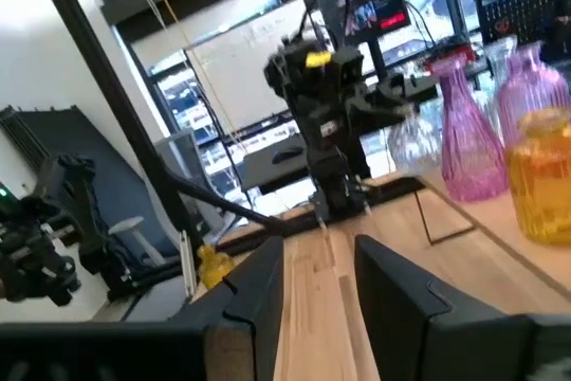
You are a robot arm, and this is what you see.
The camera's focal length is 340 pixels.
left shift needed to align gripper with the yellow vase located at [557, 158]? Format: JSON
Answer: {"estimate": false}
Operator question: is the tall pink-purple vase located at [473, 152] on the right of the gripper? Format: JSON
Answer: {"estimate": true}
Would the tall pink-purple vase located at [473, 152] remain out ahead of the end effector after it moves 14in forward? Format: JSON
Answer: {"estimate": false}
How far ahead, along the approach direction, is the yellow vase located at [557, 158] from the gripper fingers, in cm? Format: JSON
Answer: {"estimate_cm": 13.7}
